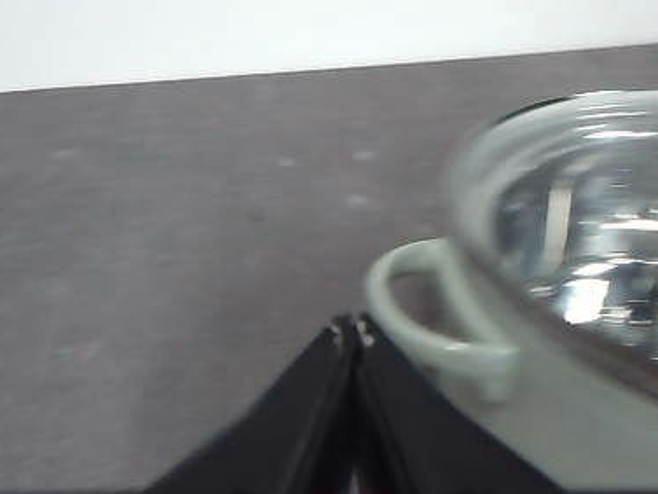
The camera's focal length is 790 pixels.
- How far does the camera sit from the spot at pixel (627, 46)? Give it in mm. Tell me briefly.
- 821 mm, roughly.
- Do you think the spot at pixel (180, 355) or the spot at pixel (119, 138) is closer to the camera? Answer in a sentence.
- The spot at pixel (180, 355) sits closer.
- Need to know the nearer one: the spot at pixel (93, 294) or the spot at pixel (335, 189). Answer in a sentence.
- The spot at pixel (93, 294) is nearer the lens.
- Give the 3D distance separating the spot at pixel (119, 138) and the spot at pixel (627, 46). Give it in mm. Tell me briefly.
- ~529 mm
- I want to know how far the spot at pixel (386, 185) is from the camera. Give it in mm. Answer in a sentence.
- It's about 604 mm away.
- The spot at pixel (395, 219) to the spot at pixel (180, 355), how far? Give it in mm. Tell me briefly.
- Looks like 188 mm.
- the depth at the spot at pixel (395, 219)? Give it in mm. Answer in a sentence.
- It's about 566 mm away.
